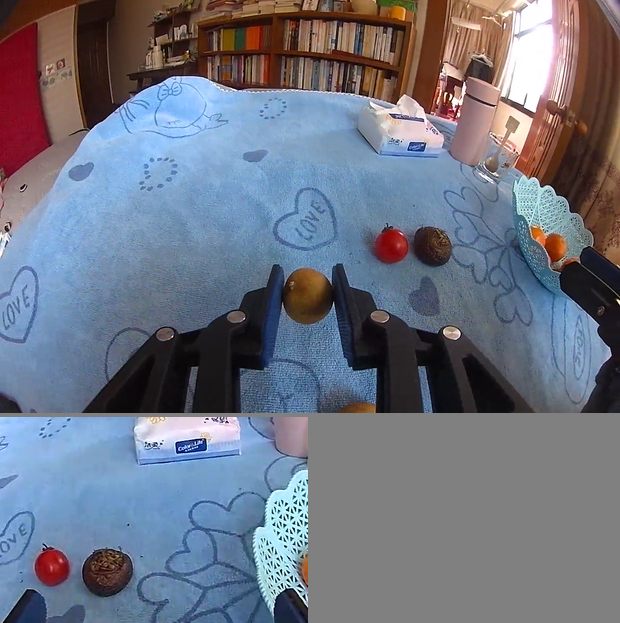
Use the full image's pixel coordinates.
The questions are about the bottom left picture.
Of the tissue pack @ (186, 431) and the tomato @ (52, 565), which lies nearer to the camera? It looks like the tomato is nearer.
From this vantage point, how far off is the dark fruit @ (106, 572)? Roughly 24cm.
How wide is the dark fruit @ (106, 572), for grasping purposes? I'd put it at 4cm.
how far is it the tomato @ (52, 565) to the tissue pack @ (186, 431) It's about 22cm.
